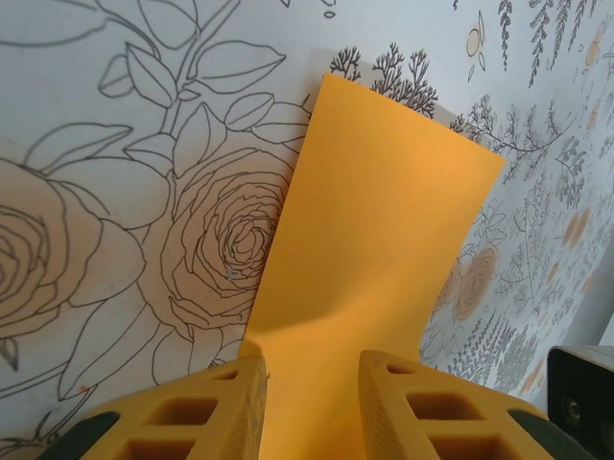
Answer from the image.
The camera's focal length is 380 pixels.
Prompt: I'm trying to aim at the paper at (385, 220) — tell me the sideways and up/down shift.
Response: Right 2.0 centimetres and up 3.0 centimetres.

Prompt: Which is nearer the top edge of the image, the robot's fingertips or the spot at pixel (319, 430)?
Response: The robot's fingertips.

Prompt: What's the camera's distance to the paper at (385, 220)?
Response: About 10.3 centimetres.

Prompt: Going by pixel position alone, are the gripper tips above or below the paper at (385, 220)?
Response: Below.

